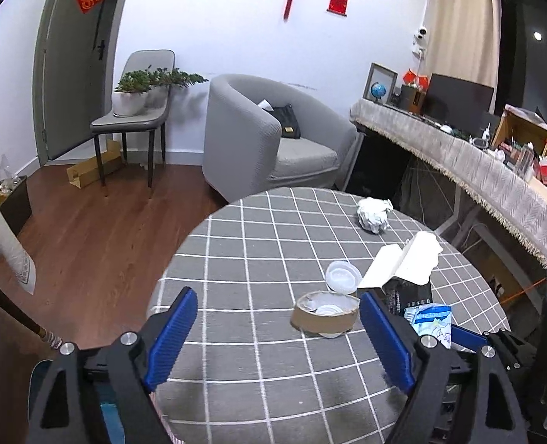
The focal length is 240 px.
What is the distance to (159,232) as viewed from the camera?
3.278 feet

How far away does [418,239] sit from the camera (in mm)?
207

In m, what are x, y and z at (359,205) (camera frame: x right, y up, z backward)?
(0.130, 0.026, -0.341)

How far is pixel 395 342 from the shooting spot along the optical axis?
7.0 cm

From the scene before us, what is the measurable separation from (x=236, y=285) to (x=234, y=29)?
1569 millimetres

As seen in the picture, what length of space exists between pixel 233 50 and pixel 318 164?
933 millimetres

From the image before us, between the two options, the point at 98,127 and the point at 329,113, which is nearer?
the point at 98,127

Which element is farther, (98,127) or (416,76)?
(416,76)

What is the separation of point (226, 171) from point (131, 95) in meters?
0.696

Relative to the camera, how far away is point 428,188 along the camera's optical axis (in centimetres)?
137.6

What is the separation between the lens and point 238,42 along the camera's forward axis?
117.1 centimetres

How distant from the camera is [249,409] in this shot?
0.125 m

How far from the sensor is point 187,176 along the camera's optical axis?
58.06 inches

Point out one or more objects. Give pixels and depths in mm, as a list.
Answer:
- checked table (240, 403): 127 mm

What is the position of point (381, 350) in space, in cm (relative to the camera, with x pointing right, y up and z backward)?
(4.4, -5.2, -7.9)

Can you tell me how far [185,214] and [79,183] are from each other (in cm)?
82.2

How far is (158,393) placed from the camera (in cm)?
12.0

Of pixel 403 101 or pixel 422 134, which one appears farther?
pixel 403 101
